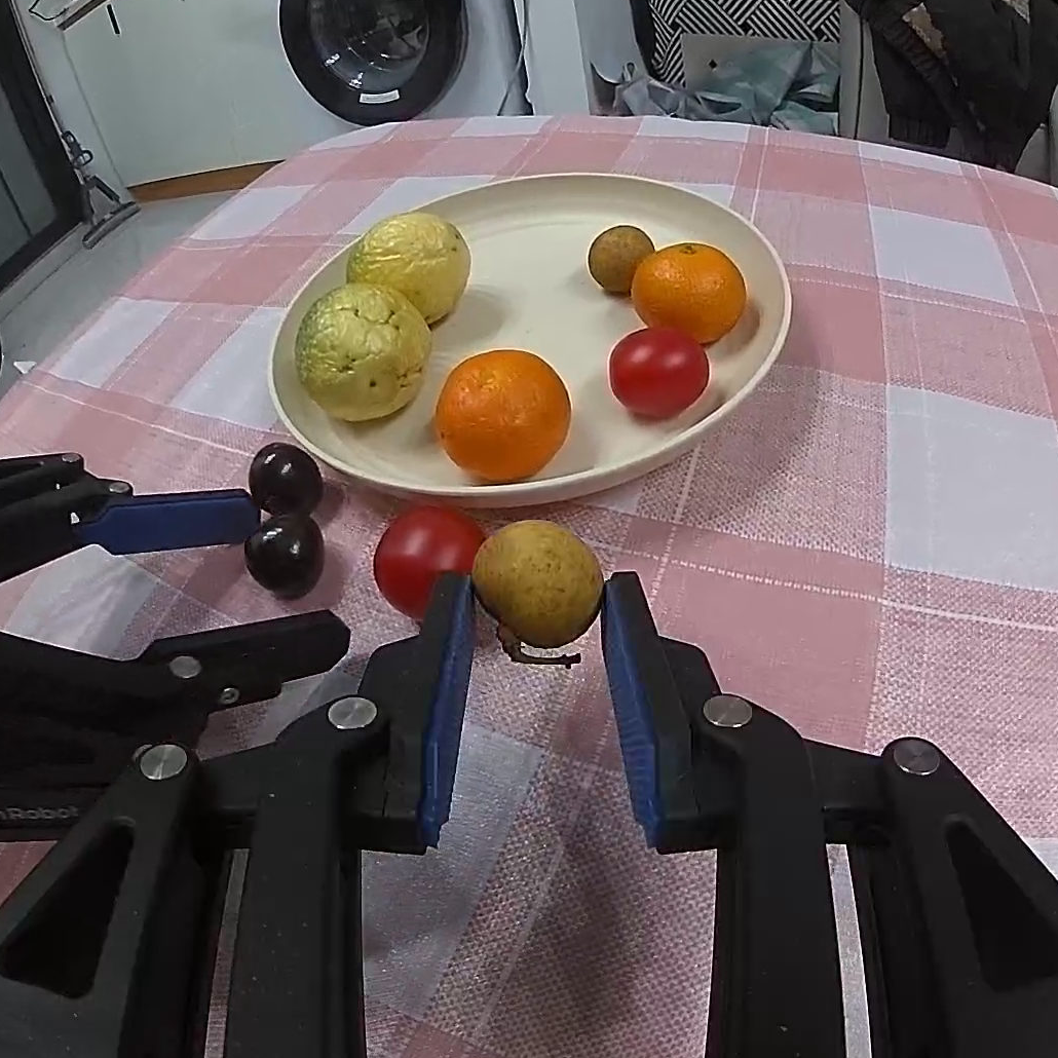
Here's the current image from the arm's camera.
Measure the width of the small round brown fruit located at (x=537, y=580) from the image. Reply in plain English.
roughly 1.0 inches
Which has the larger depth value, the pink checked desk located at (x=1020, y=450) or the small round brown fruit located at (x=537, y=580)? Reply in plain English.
It would be the pink checked desk.
